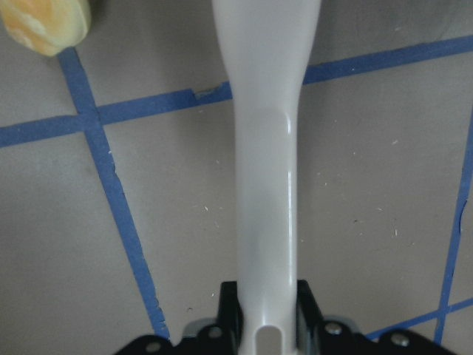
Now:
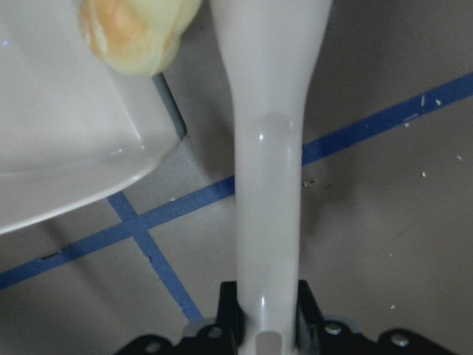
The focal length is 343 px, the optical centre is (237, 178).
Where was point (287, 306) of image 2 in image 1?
moved
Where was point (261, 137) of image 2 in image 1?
moved
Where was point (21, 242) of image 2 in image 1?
out of view
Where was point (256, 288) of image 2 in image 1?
moved
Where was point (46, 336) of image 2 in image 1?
out of view
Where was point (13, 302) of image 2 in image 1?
out of view
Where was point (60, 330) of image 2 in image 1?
out of view
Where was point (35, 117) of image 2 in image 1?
out of view
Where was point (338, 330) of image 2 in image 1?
on the gripper
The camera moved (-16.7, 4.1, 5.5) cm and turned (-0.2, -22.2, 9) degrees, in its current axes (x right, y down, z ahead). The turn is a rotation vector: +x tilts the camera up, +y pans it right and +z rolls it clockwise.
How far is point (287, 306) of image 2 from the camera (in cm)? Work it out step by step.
Match in image 1: it moved, so can't triangulate
Depth ≈ 12.7 cm
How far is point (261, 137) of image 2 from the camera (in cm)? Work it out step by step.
Match in image 1: it moved, so can't triangulate
Depth ≈ 11.2 cm
